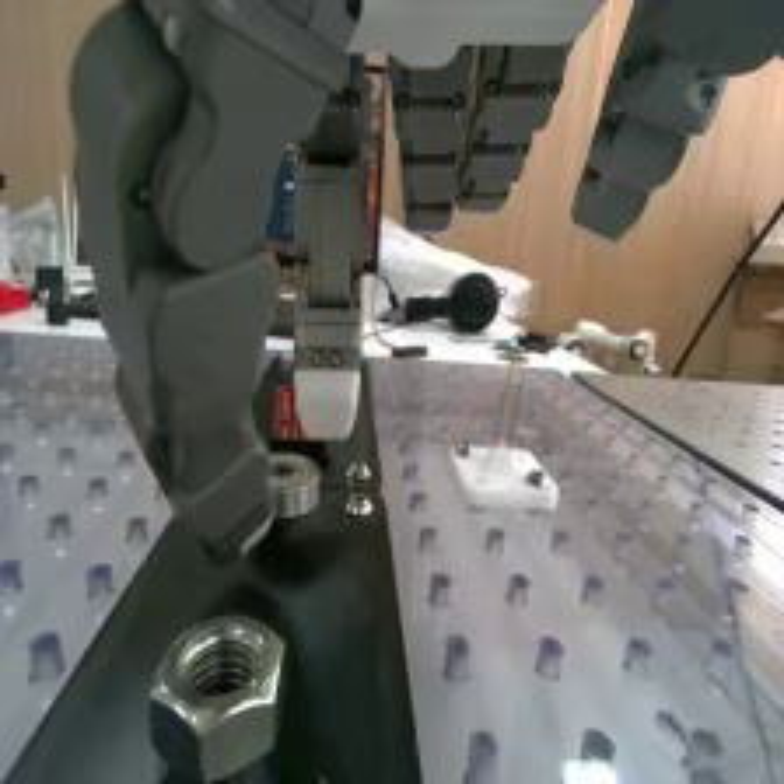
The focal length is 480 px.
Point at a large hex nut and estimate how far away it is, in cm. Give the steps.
Location: (215, 698)
Edges: (152, 698), (281, 698)
Size in pixels = 281 - 152 = 129 px
Physical size ≈ 1.9 cm
Distance from the camera = focal length × physical size / size in pixels = 480 × 1.9 / 129 = 7.1 cm
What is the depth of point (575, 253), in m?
2.532
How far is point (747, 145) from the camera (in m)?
2.577
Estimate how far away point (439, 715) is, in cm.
10.4
